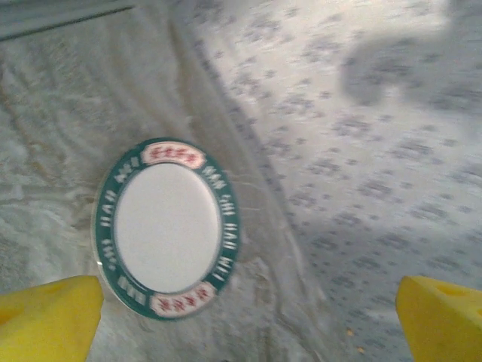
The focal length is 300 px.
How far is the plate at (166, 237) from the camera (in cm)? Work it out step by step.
Actual span ≈ 19.5 cm
Edge pixels: (166, 138), (166, 319)
Span in pixels = 319 − 138 = 181 px
Distance = focal length × actual span / span in pixels = 300 × 19.5 / 181 = 32.3 cm
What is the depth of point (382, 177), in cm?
45.7
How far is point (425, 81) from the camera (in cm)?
35.7
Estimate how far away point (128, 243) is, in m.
0.30
